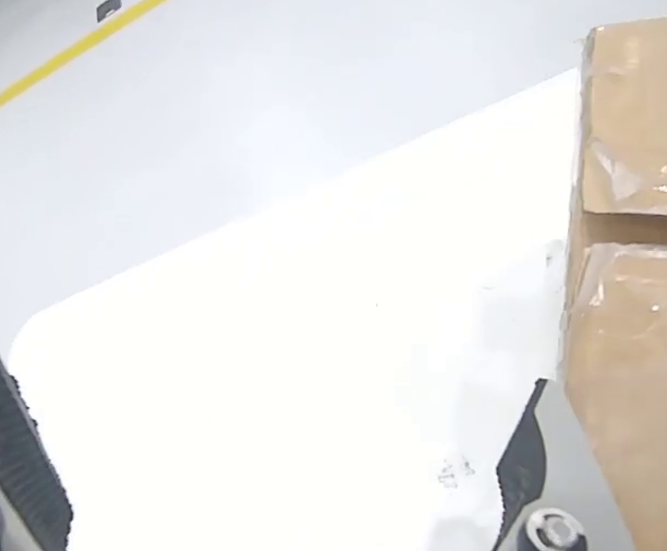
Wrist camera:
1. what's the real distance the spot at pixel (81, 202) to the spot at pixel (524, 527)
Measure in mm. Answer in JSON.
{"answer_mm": 1738}
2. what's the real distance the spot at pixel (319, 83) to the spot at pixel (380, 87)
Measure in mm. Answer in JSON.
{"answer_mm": 182}
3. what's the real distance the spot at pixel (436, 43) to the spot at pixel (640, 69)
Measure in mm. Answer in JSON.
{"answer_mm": 1305}
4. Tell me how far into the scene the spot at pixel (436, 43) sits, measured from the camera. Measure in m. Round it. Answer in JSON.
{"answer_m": 1.44}
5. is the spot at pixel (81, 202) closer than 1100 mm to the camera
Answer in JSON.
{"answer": false}
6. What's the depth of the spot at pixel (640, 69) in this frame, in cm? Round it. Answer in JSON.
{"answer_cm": 24}
